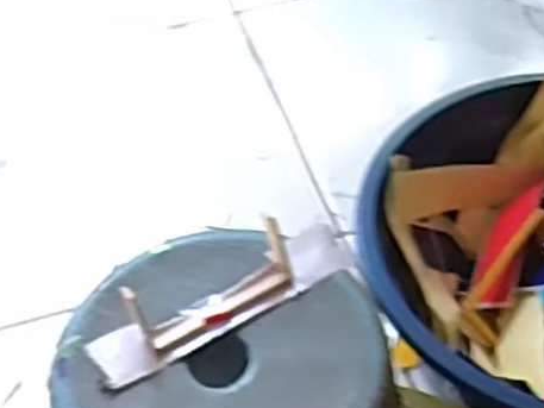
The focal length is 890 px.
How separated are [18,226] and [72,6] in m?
0.32

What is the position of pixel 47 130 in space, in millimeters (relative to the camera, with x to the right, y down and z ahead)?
(-253, -82, 1014)

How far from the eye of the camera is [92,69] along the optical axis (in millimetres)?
1066

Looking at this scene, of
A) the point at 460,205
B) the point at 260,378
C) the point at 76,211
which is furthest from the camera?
the point at 76,211

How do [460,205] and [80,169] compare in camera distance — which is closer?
[460,205]

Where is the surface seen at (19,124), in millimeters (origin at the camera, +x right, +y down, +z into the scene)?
(-285, -89, 1020)

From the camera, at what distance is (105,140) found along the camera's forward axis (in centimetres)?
100.2

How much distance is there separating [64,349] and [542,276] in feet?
1.28

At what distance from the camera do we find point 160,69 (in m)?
1.06

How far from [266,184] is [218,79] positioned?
181 millimetres

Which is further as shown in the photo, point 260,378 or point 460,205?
point 460,205

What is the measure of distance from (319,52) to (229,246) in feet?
1.56

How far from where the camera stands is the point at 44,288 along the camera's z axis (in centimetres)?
99.3

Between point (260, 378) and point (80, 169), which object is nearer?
point (260, 378)

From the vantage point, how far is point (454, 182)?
77.6cm

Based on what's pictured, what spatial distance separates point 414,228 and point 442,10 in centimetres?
45.3

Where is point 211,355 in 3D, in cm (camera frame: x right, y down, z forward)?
(-4.1, 10.2, 59.9)

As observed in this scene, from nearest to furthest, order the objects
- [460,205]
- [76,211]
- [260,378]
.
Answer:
[260,378]
[460,205]
[76,211]

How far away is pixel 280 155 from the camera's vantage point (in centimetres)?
93.5

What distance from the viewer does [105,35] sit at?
1.11 meters

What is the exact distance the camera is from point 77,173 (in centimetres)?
99.3

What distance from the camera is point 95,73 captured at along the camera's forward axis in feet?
3.49
